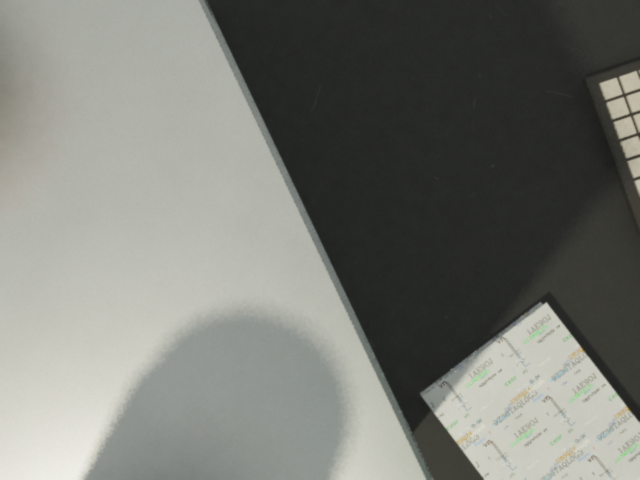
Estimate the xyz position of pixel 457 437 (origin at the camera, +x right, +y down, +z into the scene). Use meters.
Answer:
(0.123, 0.177, 0.728)

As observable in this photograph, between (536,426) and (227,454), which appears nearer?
(227,454)

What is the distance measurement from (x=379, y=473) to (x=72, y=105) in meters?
0.166

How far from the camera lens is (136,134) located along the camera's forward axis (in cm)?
28.5

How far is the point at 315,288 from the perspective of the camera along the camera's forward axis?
0.918 ft

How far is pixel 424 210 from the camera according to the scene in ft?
2.502

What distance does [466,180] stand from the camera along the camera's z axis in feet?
2.503

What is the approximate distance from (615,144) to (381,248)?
0.234 m

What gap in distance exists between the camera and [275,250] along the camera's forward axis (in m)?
0.281

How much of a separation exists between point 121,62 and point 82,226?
0.059 meters

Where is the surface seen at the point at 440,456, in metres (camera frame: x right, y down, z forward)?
(0.111, 0.199, 0.750)

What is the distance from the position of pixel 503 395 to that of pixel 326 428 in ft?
1.595

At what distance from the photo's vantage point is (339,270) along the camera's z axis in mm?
762

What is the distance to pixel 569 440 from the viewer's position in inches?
28.56

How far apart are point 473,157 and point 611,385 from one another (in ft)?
0.805

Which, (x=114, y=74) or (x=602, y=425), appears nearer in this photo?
(x=114, y=74)

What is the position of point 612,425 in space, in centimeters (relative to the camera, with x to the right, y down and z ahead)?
(26.0, 16.5, 72.5)

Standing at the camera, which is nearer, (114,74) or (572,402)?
(114,74)

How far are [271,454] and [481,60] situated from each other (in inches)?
22.57

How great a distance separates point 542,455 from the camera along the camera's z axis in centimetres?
72.5

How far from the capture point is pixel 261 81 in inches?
30.47
